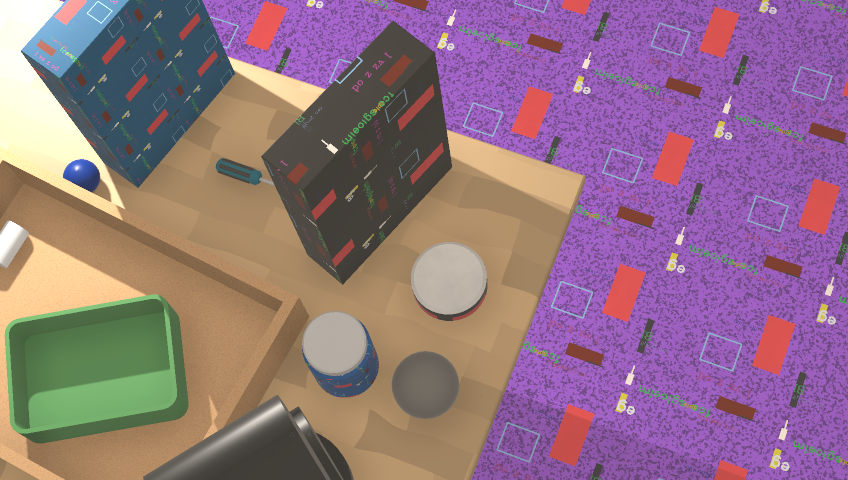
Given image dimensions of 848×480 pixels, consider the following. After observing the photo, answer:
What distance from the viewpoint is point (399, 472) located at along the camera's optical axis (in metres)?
1.563

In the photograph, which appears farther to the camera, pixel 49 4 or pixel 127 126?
pixel 49 4

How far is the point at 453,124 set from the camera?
8.414 feet

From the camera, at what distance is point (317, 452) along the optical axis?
1.419m

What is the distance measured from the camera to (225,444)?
1011 mm

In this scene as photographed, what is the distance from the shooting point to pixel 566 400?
2.383 m

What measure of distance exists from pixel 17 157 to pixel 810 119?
144.3 cm

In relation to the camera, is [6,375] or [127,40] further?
[6,375]

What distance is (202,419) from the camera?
159.6 centimetres

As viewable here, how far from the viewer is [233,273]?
1.574 meters

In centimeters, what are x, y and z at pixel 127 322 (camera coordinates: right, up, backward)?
(-33.8, -9.4, -163.8)

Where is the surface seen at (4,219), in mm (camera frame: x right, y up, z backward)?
(-496, 24, -1696)

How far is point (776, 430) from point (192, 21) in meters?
1.253

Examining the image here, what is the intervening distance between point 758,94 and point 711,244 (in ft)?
0.971

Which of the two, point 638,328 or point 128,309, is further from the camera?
point 638,328

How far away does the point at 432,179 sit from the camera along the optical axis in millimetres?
1649

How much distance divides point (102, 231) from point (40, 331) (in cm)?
13.7
